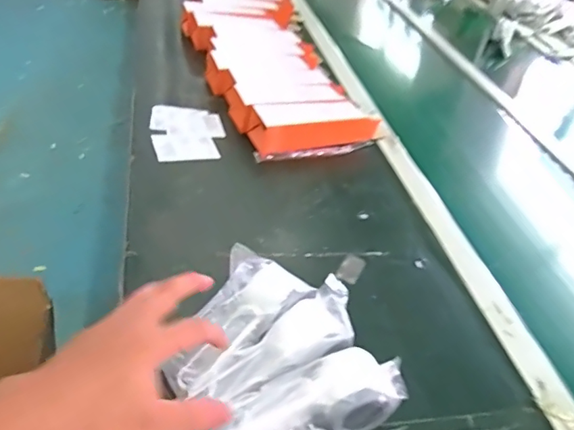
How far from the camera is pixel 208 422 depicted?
347 mm

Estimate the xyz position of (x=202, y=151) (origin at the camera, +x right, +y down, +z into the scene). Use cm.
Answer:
(-12.8, -9.5, 77.5)

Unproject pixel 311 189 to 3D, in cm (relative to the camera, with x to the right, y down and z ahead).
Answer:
(3.5, -3.7, 74.2)

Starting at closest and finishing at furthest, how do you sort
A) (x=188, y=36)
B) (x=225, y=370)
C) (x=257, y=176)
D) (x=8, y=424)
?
(x=8, y=424) → (x=225, y=370) → (x=257, y=176) → (x=188, y=36)

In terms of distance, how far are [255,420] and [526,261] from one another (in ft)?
6.30

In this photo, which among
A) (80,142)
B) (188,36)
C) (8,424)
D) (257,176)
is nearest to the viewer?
(8,424)

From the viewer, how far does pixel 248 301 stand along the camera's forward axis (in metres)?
0.48

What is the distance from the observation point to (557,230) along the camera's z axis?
2425mm

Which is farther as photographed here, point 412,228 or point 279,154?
point 279,154

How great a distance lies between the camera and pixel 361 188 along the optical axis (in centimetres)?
76.2

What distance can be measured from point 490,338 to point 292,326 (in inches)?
9.81

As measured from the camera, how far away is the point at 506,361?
0.55 m

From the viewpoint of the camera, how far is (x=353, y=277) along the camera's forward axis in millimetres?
611

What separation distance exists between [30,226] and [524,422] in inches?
67.38

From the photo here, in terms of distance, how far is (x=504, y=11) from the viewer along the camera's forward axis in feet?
5.31

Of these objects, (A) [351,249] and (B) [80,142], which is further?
(B) [80,142]

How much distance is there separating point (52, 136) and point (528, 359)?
1993 millimetres

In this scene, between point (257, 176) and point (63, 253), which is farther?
point (63, 253)

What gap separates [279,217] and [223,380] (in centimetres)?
28.7

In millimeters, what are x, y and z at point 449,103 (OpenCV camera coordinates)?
(649, -447, 2047)

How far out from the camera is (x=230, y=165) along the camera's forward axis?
749 mm

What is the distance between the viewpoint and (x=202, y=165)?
743 mm

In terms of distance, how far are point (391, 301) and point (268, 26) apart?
2.345 feet
